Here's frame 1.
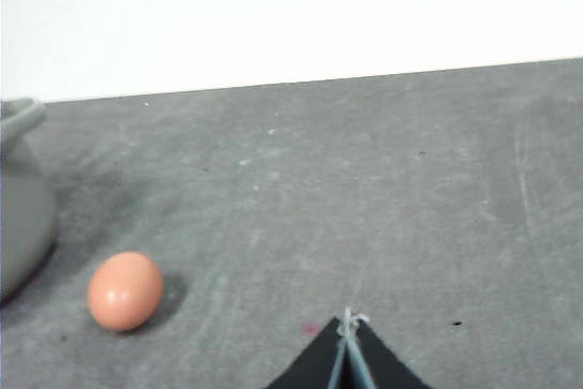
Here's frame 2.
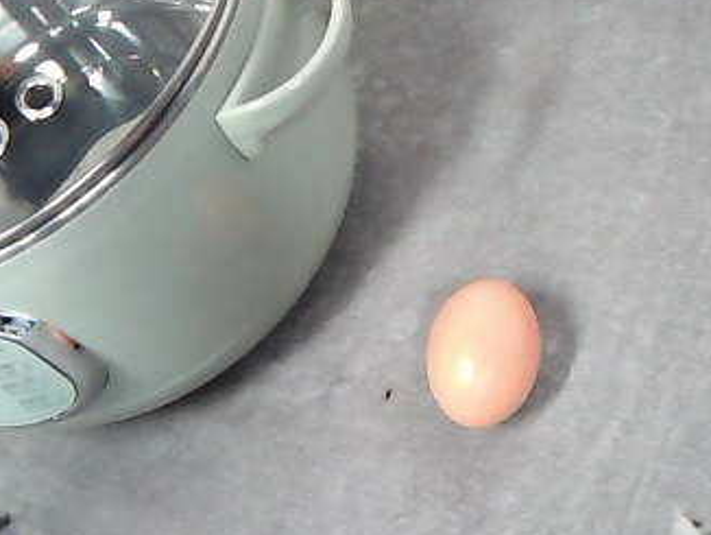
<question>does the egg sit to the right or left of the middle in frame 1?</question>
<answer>Left</answer>
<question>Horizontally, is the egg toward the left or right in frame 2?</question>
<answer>Right</answer>
